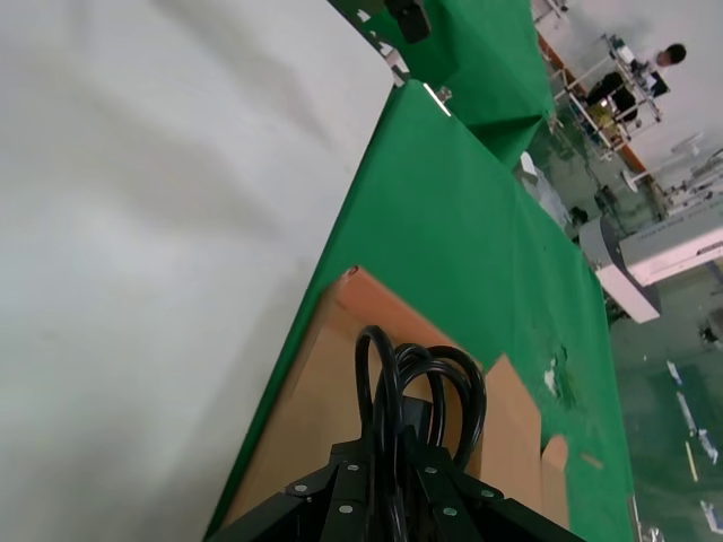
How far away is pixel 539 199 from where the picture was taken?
11.689ft

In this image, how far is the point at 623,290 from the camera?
287.7 cm

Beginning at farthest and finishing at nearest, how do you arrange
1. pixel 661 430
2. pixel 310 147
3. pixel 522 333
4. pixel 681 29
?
pixel 681 29 → pixel 661 430 → pixel 522 333 → pixel 310 147

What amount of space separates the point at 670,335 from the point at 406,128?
14.183 ft

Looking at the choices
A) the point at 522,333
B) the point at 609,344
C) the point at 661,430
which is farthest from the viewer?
the point at 661,430

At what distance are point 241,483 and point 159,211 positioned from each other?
0.210 m

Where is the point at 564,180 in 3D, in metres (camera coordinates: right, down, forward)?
(1.927, -0.905, 4.237)

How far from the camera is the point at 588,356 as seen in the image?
76.0 cm

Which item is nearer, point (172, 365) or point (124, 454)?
point (124, 454)

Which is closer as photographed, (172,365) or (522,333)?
(172,365)

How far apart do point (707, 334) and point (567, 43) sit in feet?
12.276

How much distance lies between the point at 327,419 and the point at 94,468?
6.73 inches

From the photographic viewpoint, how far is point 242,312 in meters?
0.354

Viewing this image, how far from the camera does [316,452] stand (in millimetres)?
347

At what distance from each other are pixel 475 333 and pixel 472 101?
0.974 m

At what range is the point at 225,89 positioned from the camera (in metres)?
0.456

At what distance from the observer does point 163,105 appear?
0.394 m

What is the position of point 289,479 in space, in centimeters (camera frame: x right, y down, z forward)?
(-5.4, 15.1, 32.3)

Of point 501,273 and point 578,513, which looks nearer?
point 578,513

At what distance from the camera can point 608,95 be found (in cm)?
530.3

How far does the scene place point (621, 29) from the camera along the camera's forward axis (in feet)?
16.411

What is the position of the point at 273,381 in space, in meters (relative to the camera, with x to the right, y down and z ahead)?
(-0.070, 0.084, 0.346)

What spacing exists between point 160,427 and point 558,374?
22.64 inches
